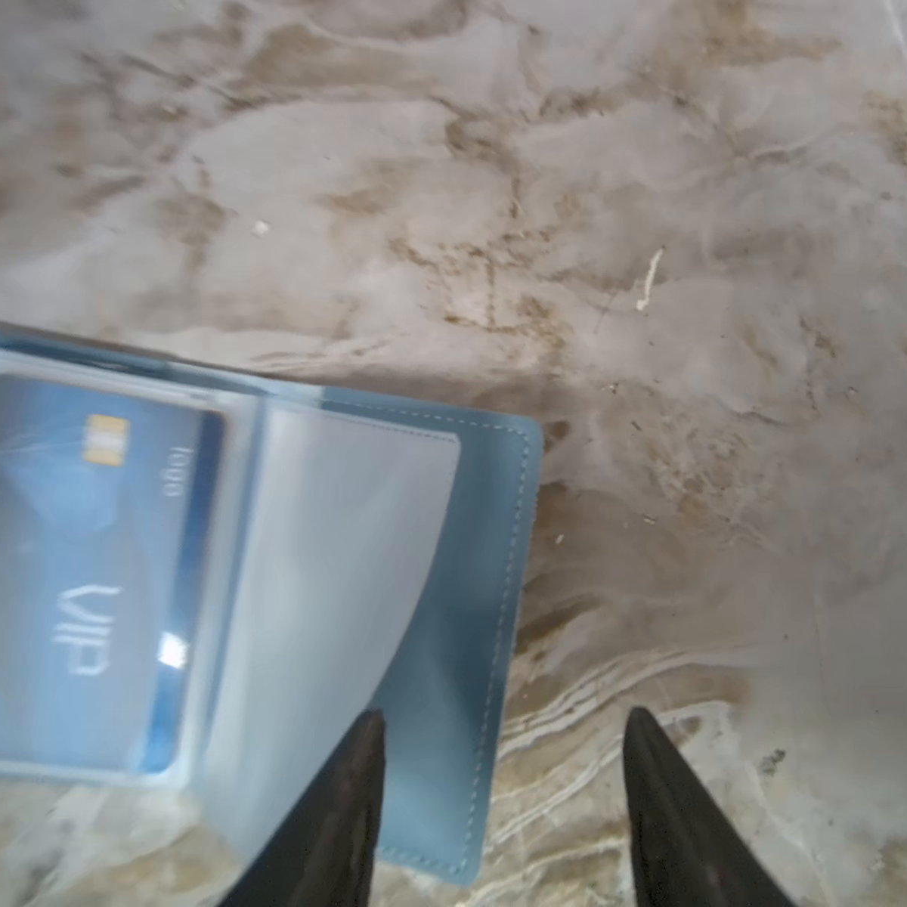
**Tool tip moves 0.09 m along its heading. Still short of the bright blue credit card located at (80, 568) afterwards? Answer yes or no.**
No.

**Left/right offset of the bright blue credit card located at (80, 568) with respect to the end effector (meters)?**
0.105 m to the left.

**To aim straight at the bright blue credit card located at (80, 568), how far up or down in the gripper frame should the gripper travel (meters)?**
0.008 m up.

